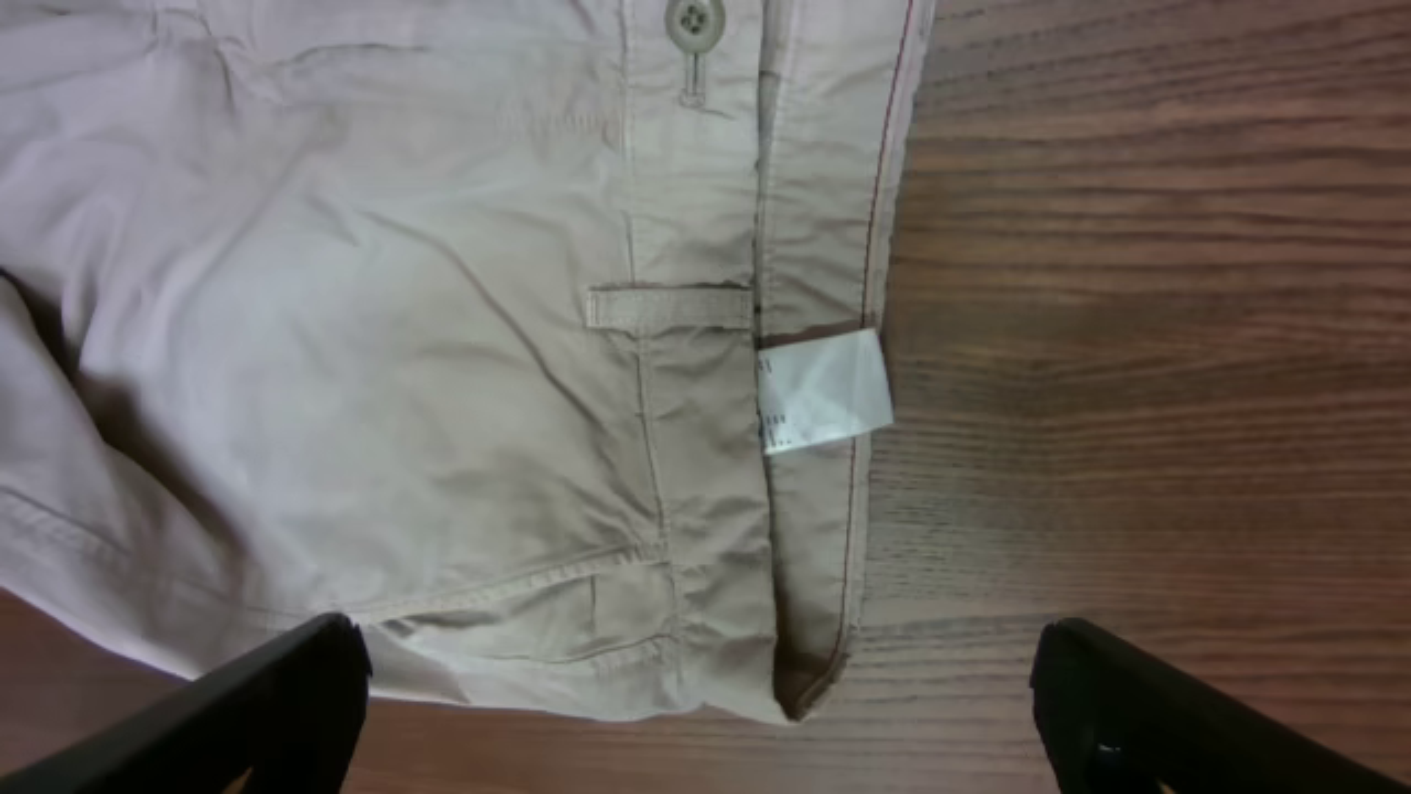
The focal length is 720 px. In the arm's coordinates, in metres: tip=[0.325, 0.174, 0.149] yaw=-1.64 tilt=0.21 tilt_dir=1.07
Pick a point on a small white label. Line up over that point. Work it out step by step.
Small white label: at (825, 395)
Where the gripper would land: (793, 343)
Error right in the picture ≈ 0.012 m
Error up in the picture ≈ -0.018 m
Picture right, in the arm's axes = (cos(yaw), sin(yaw)) = (cos(-1.64), sin(-1.64)) = (-0.069, -0.998)
Picture up, in the arm's axes = (-sin(yaw), cos(yaw)) = (0.998, -0.069)
Move = error right · picture right + error up · picture up = 0.012 · (-0.069, -0.998) + (-0.018) · (0.998, -0.069) = (-0.019, -0.011) m
Goal = tip + move = (0.325, 0.174) + (-0.019, -0.011) = (0.306, 0.163) m
Distance to move = √((-0.019)² + (-0.011)²) = 0.022 m
Lined up to begin with (within 0.02 m)? 0.022 ≥ 0.02, so no
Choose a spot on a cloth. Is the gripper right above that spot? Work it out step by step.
Cloth: at (408, 265)
Where the gripper would land: (793, 343)
Error right in the picture ≈ -0.143 m
Error up in the picture ≈ 0.020 m
Picture right, in the arm's axes = (cos(yaw), sin(yaw)) = (cos(-1.64), sin(-1.64)) = (-0.069, -0.998)
Picture up, in the arm's axes = (-sin(yaw), cos(yaw)) = (0.998, -0.069)
Move = error right · picture right + error up · picture up = -0.143 · (-0.069, -0.998) + 0.020 · (0.998, -0.069) = (0.030, 0.141) m
Goal = tip + move = (0.325, 0.174) + (0.030, 0.141) = (0.355, 0.315) m
Distance to move = √(0.030² + 0.141²) = 0.144 m
Lined up (within 0.02 m)? 0.144 ≥ 0.02, so no
